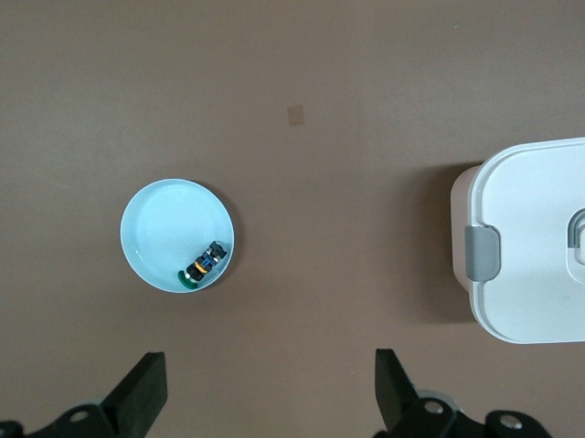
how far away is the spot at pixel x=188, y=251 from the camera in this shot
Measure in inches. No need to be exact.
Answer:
around 23 in
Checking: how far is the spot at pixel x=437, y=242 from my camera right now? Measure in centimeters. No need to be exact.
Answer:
around 56 cm
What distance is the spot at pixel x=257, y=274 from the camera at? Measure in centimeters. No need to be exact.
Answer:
around 58 cm
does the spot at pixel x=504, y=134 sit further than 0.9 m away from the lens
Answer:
nope
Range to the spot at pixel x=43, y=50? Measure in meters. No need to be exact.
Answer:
around 0.55 m
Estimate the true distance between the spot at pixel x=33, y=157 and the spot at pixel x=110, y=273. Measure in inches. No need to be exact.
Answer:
around 9 in
